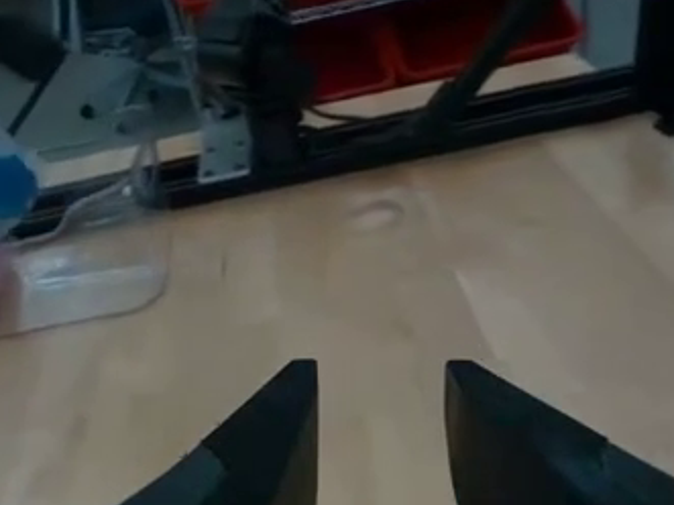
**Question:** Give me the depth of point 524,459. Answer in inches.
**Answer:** 2.9 inches

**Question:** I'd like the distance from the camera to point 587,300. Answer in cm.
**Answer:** 43.3 centimetres

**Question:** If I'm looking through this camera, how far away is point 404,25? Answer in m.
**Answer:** 1.953 metres

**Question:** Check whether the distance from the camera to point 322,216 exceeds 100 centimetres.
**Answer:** nope

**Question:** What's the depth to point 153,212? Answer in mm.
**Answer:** 616 millimetres

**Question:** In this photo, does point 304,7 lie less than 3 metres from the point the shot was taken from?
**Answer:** yep

